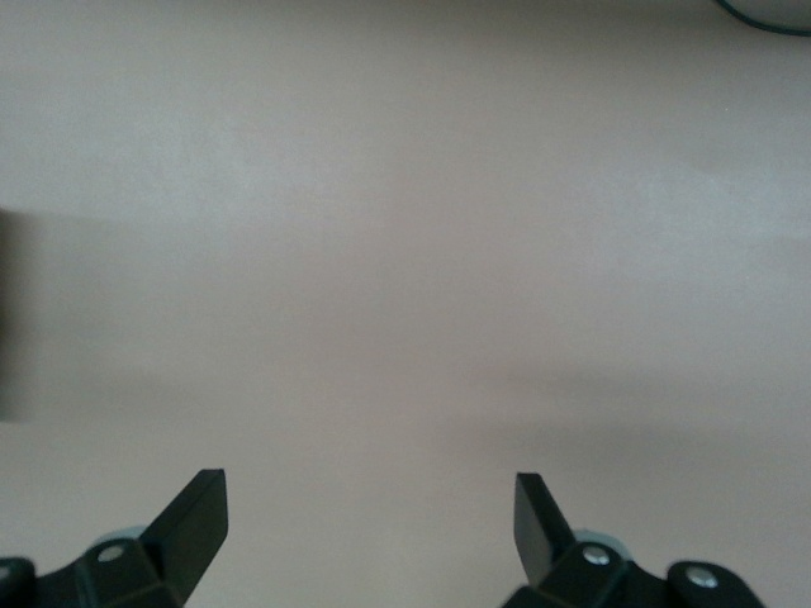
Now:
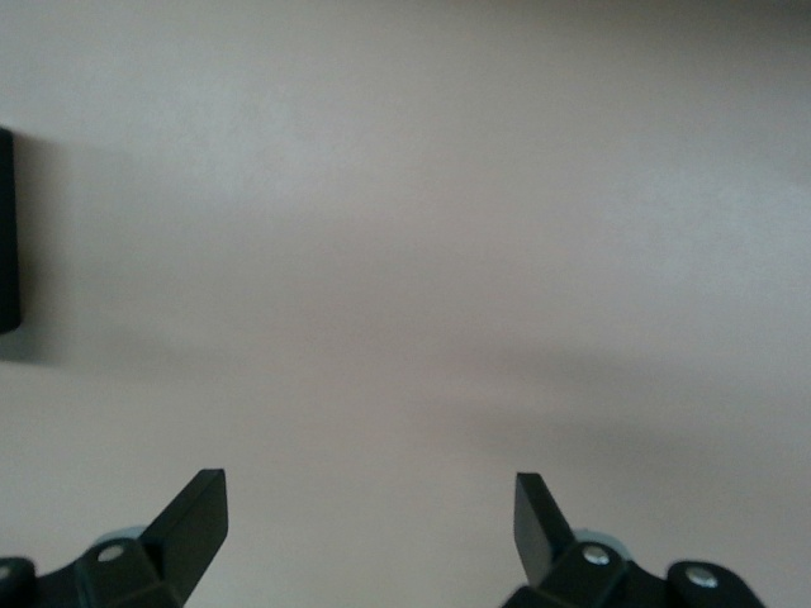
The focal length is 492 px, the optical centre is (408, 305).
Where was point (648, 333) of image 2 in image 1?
[585, 318]
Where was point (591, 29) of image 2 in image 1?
[506, 46]
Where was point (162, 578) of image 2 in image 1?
on the gripper
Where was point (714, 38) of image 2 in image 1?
[616, 48]
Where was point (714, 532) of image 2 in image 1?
[666, 502]
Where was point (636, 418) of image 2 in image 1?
[583, 399]
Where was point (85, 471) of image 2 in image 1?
[63, 493]
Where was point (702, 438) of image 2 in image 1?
[646, 413]
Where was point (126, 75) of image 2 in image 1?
[83, 114]
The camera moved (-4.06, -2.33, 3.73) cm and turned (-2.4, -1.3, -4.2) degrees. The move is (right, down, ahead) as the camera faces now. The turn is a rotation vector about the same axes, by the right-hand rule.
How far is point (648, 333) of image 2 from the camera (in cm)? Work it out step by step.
In image 1: (585, 318)
Lens distortion: small
With the camera's turn undone = (585, 318) rotated by (2.4, 1.3, 4.2) degrees = (597, 311)
Disparity in x = 597 - 648 = -51 px
Pixels from centre = 597 - 408 = 189 px
Depth = (focal length * move right - pixels from centre * move ahead) / disparity = (492 * (-4.06) - 189 * 3.73) / (-51) = (-1997.52 - 704.97) / (-51) = -2702.49 / (-51) = 53.0 cm
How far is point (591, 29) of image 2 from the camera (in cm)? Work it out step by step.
In image 1: (506, 46)
Lens distortion: small
With the camera's turn undone = (506, 46) rotated by (2.4, 1.3, 4.2) degrees = (540, 26)
Disparity in x = 540 - 591 = -51 px
Pixels from centre = 540 - 408 = 132 px
Depth = (focal length * move right - pixels from centre * move ahead) / disparity = (492 * (-4.06) - 132 * 3.73) / (-51) = (-1997.52 - 492.36) / (-51) = -2489.88 / (-51) = 48.8 cm
